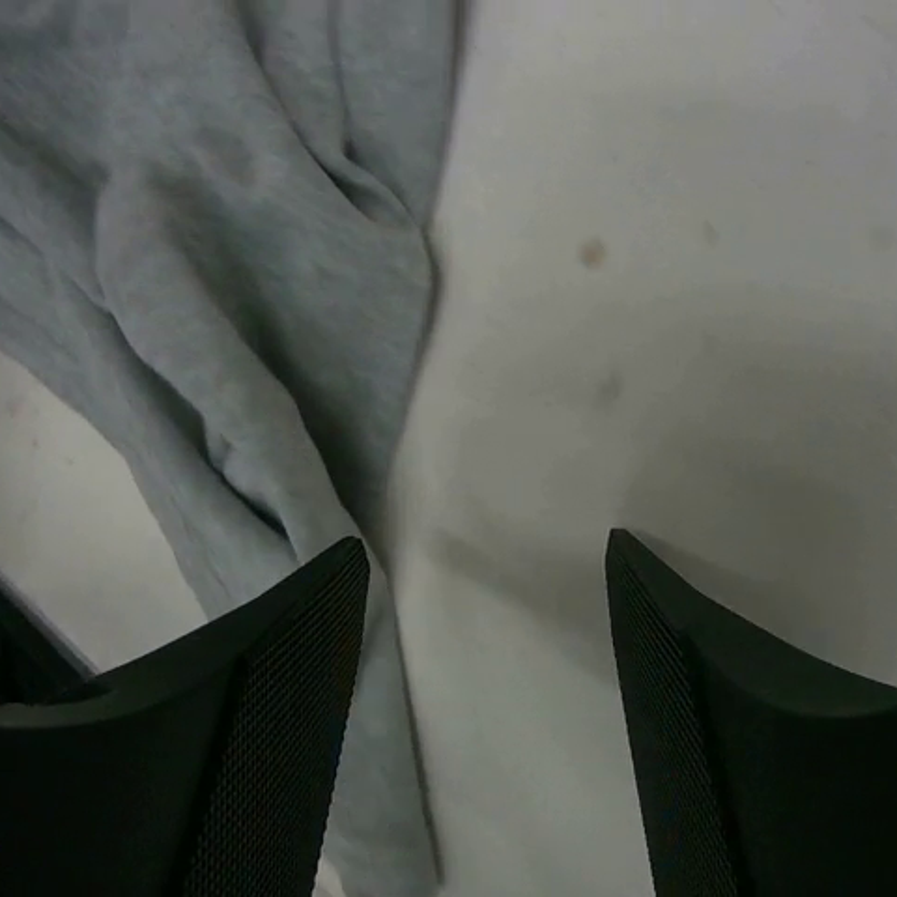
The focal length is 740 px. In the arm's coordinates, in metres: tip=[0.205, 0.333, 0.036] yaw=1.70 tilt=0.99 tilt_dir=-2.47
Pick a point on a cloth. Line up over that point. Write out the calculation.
Cloth: at (172, 195)
Spot straight below the gripper: (536, 537)
Offset right in the image ≈ -0.086 m
Offset up in the image ≈ 0.083 m
Image right, in the arm's axes = (cos(yaw), sin(yaw)) = (cos(1.70), sin(1.70)) = (-0.129, 0.992)
Image up, in the arm's axes = (-sin(yaw), cos(yaw)) = (-0.992, -0.129)
Move = offset right × image right + offset up × image up = -0.086 × (-0.129, 0.992) + 0.083 × (-0.992, -0.129) = (-0.071, -0.096) m
Goal = tip + move = (0.205, 0.333) + (-0.071, -0.096) = (0.134, 0.237) m
Length of the move = √((-0.071)² + (-0.096)²) = 0.119 m
Already lined up (within 0.02 m)? 0.119 ≥ 0.02, so no
